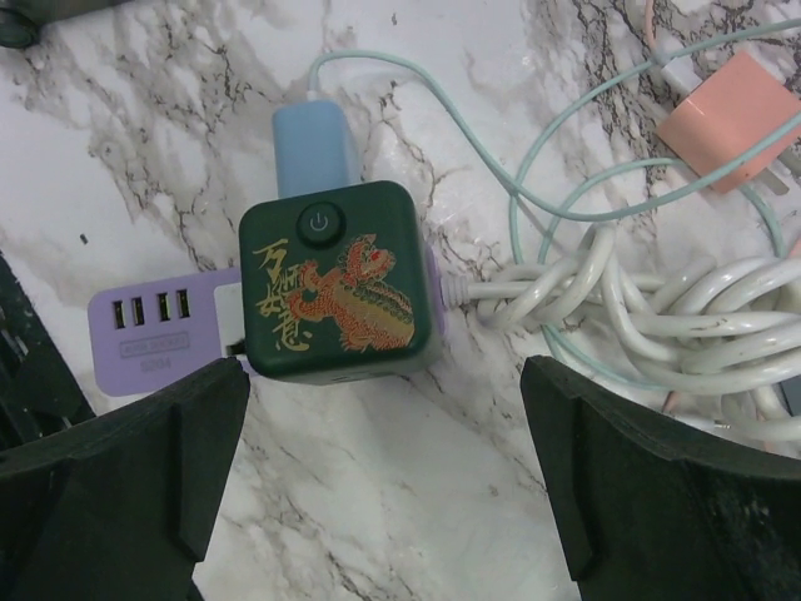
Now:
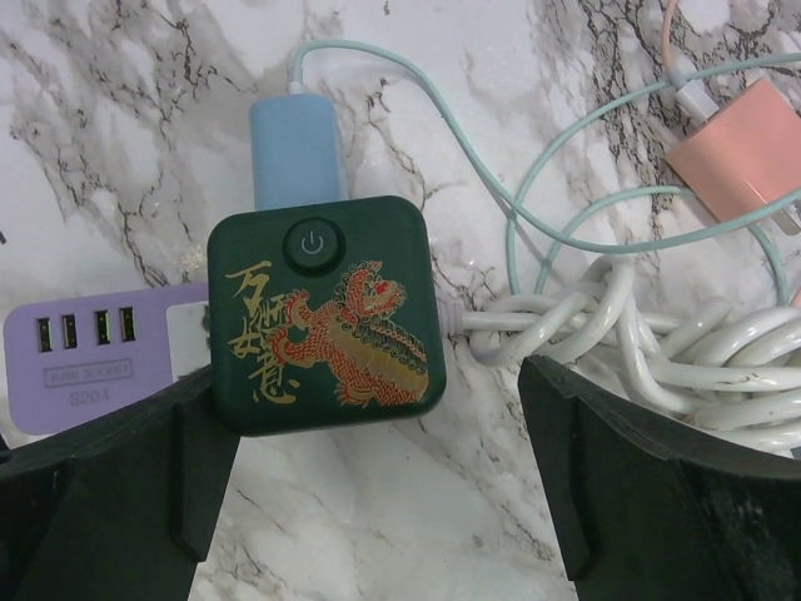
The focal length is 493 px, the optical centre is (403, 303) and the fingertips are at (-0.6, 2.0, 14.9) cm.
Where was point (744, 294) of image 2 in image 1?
[740, 255]
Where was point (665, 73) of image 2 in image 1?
[651, 53]
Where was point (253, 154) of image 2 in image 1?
[276, 154]
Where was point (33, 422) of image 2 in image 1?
[113, 387]
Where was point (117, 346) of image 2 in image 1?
[175, 322]
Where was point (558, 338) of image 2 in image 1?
[550, 300]
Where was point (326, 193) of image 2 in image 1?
[336, 182]
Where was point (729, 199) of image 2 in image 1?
[715, 165]
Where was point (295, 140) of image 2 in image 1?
[313, 137]
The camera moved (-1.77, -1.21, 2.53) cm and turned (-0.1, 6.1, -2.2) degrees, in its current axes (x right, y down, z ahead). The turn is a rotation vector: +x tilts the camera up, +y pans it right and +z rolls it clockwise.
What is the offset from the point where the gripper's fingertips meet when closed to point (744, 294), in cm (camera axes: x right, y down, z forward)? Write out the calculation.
Same point in image 1: (740, 255)
Lens distortion: small
With the camera's turn undone = (740, 255) rotated by (0.1, -6.1, 2.2) degrees = (669, 268)
Disparity in x = 669 − 744 = -75 px
Pixels from centre = 669 − 403 = 266 px
Depth = (focal length × move right − pixels from centre × move ahead) / disparity = (493 × (-1.77) − 266 × 2.53) / (-75) = (-872.61 − 672.98) / (-75) = -1545.59 / (-75) = 20.6 cm
Right of the camera ≈ 14.4 cm
Down from the camera ≈ -0.4 cm
From the fingertips = (right, down, depth) − fingertips = (14.4, -0.4, 20.6) − (-0.6, 2.0, 14.9) = (15.0, -2.4, 5.7) cm
Between the fingers? no
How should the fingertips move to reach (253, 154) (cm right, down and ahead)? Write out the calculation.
Same point in image 1: (276, 154)
Lens distortion: small
With the camera's turn undone = (276, 154) rotated by (0.1, -6.1, 2.2) degrees = (224, 142)
Disparity in x = 224 − 253 = -29 px
Pixels from centre = 224 − 403 = -179 px
Depth = (focal length × move right − pixels from centre × move ahead) / disparity = (493 × (-1.77) − (-179) × 2.53) / (-29) = (-872.61 − (-452.87)) / (-29) = -419.74 / (-29) = 14.5 cm
Right of the camera = (x − centre x) × depth / focal length = (253 − 403) × 14.5 / 493 = -4.4 cm
Down from the camera = (y − centre y) × depth / focal length = (154 − 303) × 14.5 / 493 = -4.4 cm
From the fingertips = (right, down, depth) − fingertips = (-4.4, -4.4, 14.5) − (-0.6, 2.0, 14.9) = (-3.8, -6.4, -0.4) cm
Between the fingers? no
